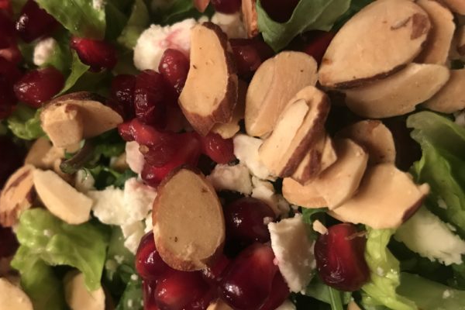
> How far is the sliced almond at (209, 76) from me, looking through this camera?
around 0.143 meters
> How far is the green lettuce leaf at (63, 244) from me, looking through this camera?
around 0.160 meters
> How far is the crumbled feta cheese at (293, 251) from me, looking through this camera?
around 0.142 meters
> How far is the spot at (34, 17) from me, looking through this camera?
around 0.162 meters
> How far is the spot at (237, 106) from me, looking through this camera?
around 0.145 meters
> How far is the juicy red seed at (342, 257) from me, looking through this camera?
around 0.137 meters
